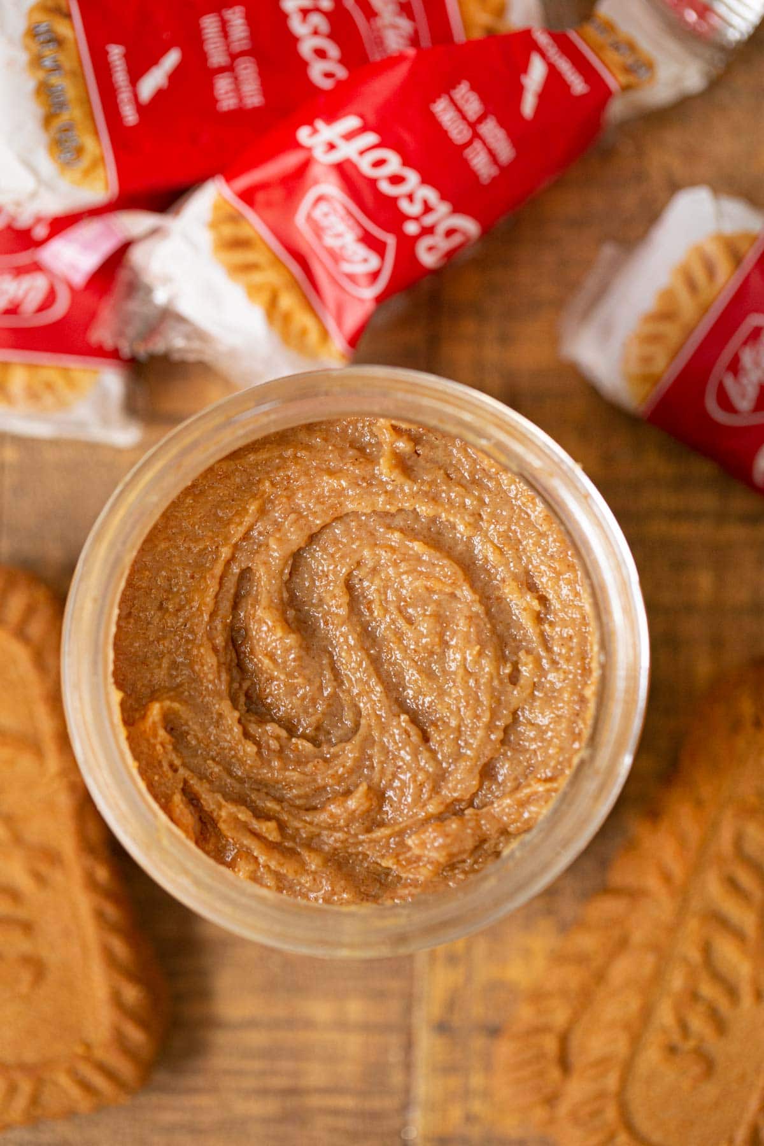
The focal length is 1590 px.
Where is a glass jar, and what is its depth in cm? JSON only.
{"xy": [103, 697], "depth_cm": 23.6}
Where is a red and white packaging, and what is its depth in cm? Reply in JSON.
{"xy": [365, 198], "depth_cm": 25.1}
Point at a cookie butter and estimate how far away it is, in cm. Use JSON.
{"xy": [355, 659], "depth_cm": 24.3}
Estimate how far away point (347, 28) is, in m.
0.255
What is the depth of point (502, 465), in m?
0.243
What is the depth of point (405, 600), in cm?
24.2
